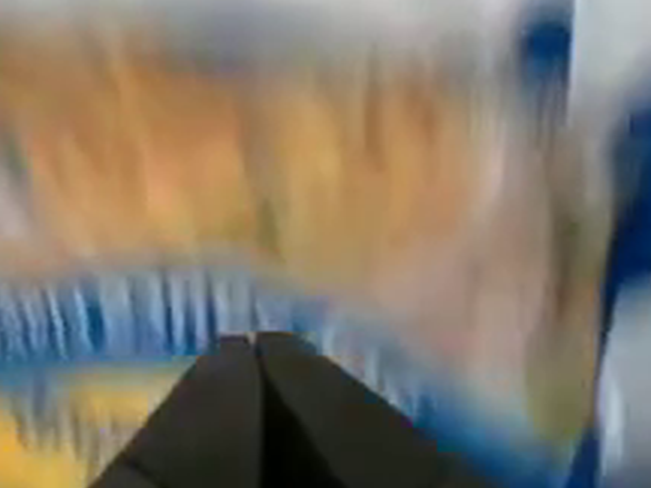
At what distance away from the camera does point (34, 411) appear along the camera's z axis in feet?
0.768

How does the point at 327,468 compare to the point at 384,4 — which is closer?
the point at 327,468

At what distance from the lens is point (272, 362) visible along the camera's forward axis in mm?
96

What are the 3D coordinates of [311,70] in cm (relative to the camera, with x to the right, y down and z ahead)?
(-0.4, -4.0, 22.5)

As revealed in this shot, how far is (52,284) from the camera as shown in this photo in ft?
0.754

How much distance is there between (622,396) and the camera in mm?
239

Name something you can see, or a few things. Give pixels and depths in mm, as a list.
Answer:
- yellow-blue packet (58, 326): 231 mm

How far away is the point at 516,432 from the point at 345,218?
6.4 cm

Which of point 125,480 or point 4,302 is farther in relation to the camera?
point 4,302

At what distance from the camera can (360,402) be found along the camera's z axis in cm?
8.8

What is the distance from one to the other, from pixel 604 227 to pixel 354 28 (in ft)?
0.235

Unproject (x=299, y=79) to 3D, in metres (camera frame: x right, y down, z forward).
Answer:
(-0.007, -0.038, 0.225)

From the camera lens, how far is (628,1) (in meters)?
0.225

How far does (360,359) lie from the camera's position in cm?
23.4

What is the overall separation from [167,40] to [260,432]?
154mm

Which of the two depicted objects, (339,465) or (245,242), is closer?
(339,465)

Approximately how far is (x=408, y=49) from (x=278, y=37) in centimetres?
2.9

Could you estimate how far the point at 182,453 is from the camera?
0.074 meters
